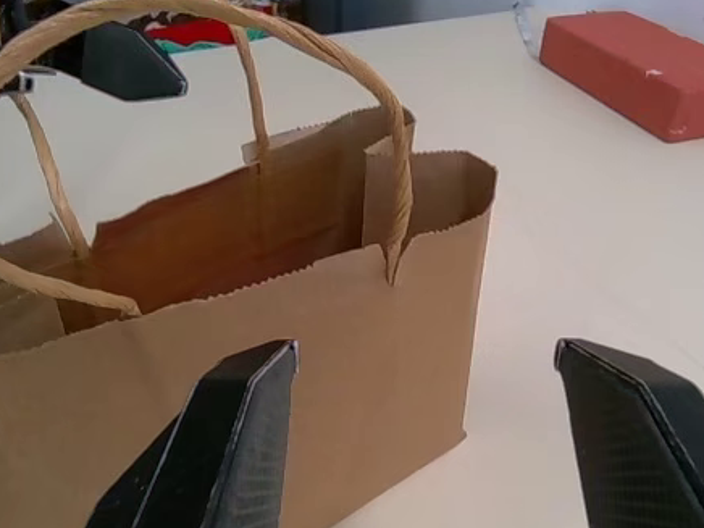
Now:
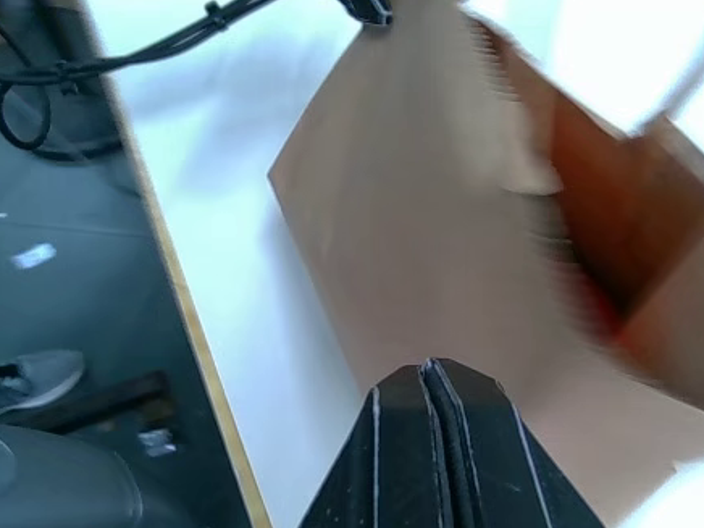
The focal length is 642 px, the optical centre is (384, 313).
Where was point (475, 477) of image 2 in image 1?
on the gripper
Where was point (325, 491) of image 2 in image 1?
on the gripper
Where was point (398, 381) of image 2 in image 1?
on the gripper
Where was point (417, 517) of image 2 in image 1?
on the gripper
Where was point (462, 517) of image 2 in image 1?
on the gripper
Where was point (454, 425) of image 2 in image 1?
on the gripper
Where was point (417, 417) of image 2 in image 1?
on the gripper
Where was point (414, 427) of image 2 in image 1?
on the gripper
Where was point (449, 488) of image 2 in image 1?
on the gripper
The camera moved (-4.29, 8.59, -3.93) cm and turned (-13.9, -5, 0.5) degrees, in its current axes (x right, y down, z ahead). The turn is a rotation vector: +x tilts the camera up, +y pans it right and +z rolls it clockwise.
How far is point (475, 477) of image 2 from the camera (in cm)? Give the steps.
Match in image 1: it moves with the camera, so can't triangulate
Estimated depth ≈ 6.4 cm
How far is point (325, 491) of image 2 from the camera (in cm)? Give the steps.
Match in image 1: it moves with the camera, so can't triangulate
Estimated depth ≈ 6.9 cm
